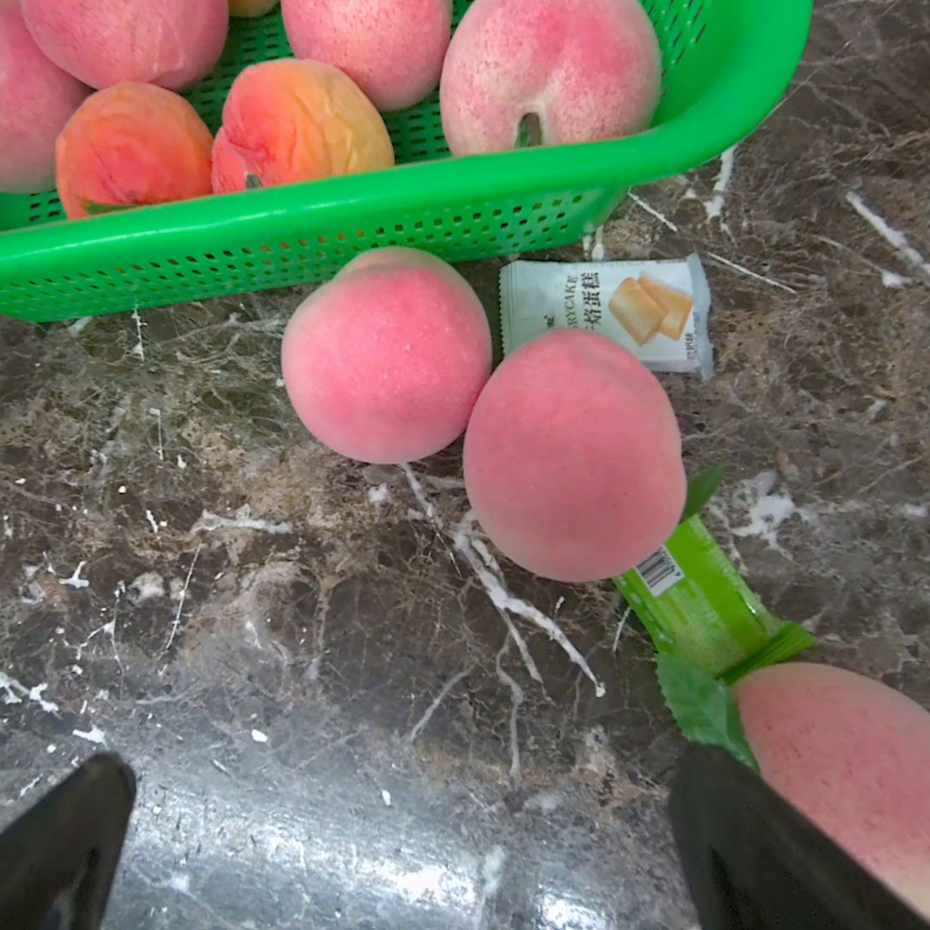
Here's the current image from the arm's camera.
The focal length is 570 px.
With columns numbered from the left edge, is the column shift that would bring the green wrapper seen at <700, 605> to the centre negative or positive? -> Negative.
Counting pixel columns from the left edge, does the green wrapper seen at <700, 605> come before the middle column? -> No.
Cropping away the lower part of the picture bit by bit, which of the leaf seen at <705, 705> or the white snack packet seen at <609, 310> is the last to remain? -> The white snack packet.
